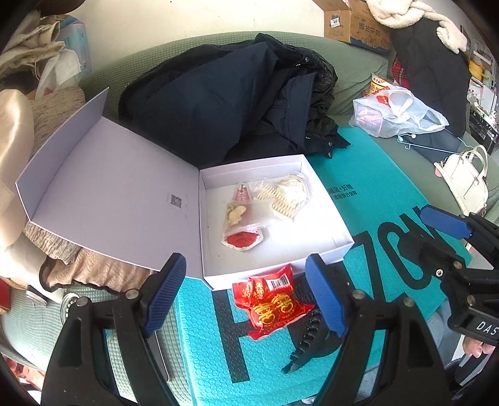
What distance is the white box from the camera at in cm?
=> 19.0 centimetres.
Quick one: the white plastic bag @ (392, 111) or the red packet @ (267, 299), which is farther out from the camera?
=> The white plastic bag.
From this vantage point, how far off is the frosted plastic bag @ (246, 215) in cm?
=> 34.8 centimetres.
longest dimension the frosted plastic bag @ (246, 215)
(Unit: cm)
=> 8.9 centimetres.
